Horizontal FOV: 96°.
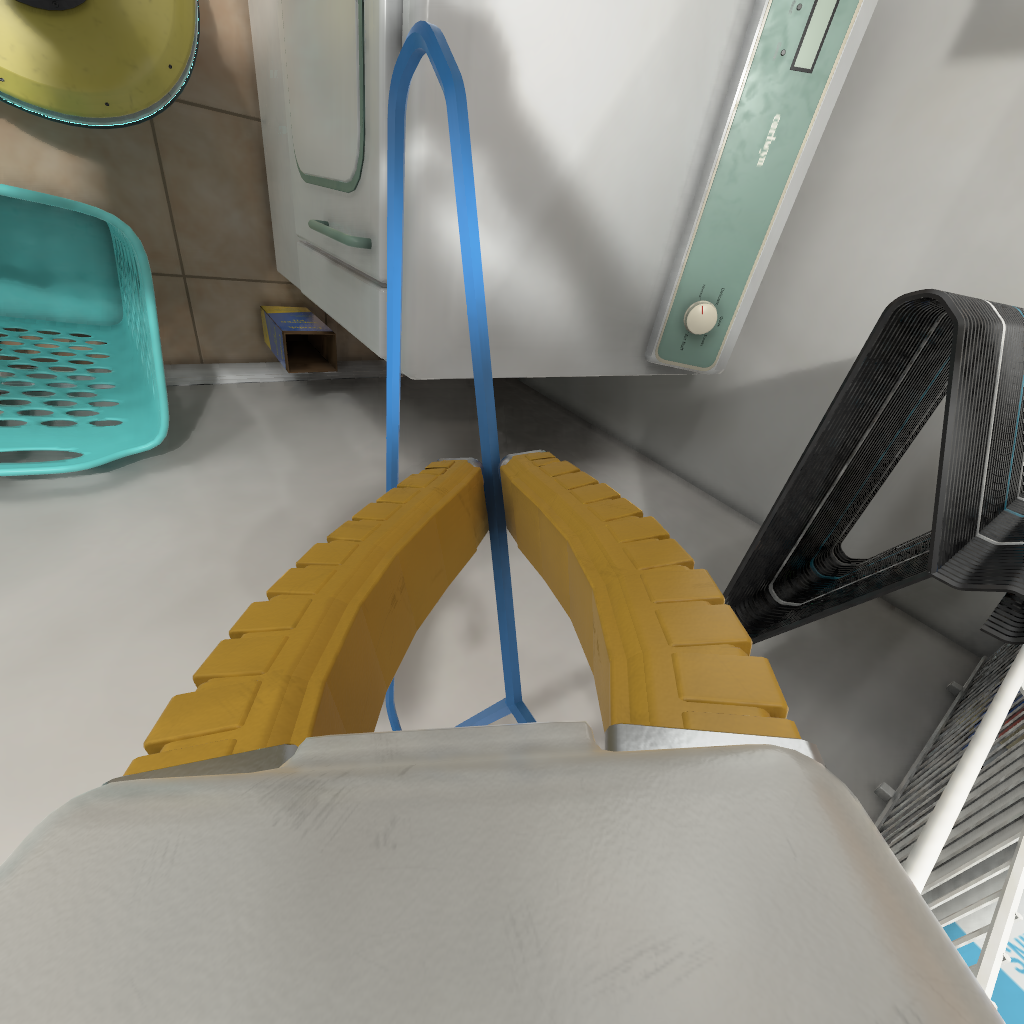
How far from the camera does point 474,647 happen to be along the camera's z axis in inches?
25.03

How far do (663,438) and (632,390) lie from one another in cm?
16.7

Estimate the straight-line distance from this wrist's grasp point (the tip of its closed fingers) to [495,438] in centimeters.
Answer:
2.1

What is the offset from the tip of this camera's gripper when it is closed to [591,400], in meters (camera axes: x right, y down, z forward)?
(0.253, -0.339, 1.245)

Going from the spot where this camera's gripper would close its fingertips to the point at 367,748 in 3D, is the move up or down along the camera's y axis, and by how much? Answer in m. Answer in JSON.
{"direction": "down", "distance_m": 0.036}

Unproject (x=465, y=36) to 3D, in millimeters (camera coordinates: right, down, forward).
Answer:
(-52, -529, 507)

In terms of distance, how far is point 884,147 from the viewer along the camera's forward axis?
76.0 cm

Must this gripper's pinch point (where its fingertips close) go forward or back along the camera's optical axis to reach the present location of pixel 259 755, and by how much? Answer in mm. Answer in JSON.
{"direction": "back", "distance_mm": 108}

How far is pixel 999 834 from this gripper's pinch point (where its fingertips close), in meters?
0.391

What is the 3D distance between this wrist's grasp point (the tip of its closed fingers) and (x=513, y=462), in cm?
1.8

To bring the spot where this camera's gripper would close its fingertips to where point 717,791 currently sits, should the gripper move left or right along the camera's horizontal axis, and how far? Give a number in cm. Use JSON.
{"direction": "right", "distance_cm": 2.5}

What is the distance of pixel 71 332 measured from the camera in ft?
3.484

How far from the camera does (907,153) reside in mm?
740

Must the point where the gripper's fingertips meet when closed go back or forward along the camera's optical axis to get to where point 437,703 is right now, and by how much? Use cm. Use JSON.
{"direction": "forward", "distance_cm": 38.8}

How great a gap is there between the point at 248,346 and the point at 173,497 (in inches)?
28.52

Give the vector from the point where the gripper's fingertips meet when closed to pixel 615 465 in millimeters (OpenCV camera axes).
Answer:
(281, -116, 1039)

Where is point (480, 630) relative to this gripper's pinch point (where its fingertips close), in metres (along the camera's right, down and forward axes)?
(-0.040, 0.180, 0.495)

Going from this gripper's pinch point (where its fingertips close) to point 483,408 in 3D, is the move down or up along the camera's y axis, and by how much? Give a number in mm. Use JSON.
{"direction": "up", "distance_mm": 28}

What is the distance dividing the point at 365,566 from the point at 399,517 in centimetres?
2.2

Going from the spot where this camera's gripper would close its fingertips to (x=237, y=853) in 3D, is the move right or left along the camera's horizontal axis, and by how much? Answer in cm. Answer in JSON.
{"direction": "left", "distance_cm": 1.9}
